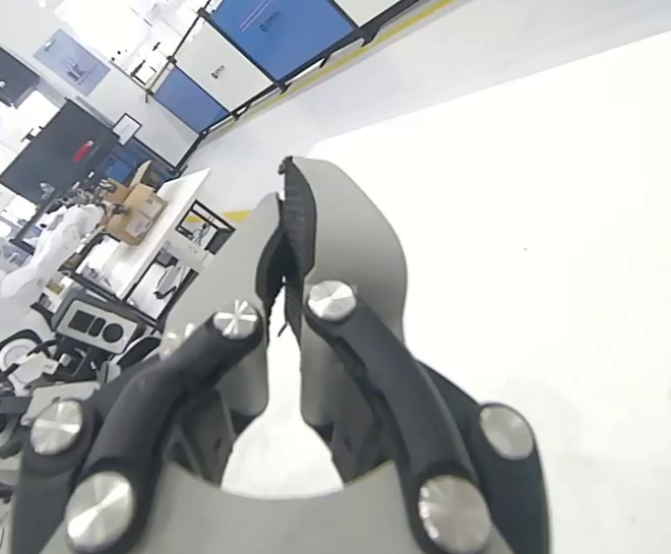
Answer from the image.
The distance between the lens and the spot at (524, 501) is 68 millimetres.
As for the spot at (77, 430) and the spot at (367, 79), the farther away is the spot at (367, 79).
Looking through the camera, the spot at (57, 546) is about 62 millimetres away.
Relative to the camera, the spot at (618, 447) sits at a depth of 269 millimetres.
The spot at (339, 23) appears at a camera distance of 3104 millimetres.
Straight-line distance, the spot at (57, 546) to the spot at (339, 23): 3614 millimetres.
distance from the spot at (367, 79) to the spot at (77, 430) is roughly 2989 millimetres
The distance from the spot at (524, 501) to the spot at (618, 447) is 243 millimetres.
